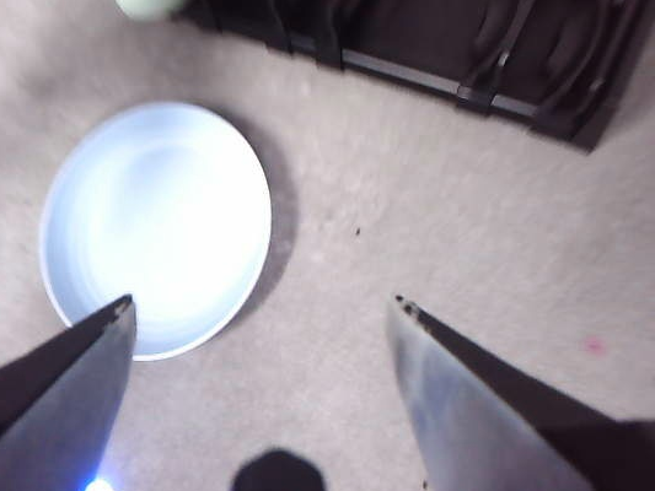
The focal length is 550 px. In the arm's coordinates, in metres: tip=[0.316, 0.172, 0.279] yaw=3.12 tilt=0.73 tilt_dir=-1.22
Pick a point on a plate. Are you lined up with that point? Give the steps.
Plate: at (156, 212)
Where the gripper would land if it went straight down: (389, 350)
Error right in the picture ≈ -0.182 m
Error up in the picture ≈ 0.109 m
Picture right, in the arm's axes = (cos(yaw), sin(yaw)) = (cos(3.12), sin(3.12)) = (-1.000, 0.022)
Picture up, in the arm's axes = (-sin(yaw), cos(yaw)) = (-0.022, -1.000)
Move = error right × picture right + error up × picture up = -0.182 × (-1.000, 0.022) + 0.109 × (-0.022, -1.000) = (0.180, -0.113) m
Goal = tip + move = (0.316, 0.172) + (0.180, -0.113) = (0.496, 0.059) m
Distance to move = √(0.180² + (-0.113)²) = 0.213 m
Lined up (within 0.02 m)? 0.213 ≥ 0.02, so no
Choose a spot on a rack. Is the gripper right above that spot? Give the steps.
Rack: at (533, 68)
Where the gripper would land if it went straight down: (389, 350)
Error right in the picture ≈ 0.108 m
Error up in the picture ≈ 0.184 m
Picture right, in the arm's axes = (cos(yaw), sin(yaw)) = (cos(3.12), sin(3.12)) = (-1.000, 0.022)
Picture up, in the arm's axes = (-sin(yaw), cos(yaw)) = (-0.022, -1.000)
Move = error right × picture right + error up × picture up = 0.108 × (-1.000, 0.022) + 0.184 × (-0.022, -1.000) = (-0.112, -0.182) m
Goal = tip + move = (0.316, 0.172) + (-0.112, -0.182) = (0.204, -0.010) m
Distance to move = √((-0.112)² + (-0.182)²) = 0.214 m
Lined up (within 0.02 m)? 0.214 ≥ 0.02, so no
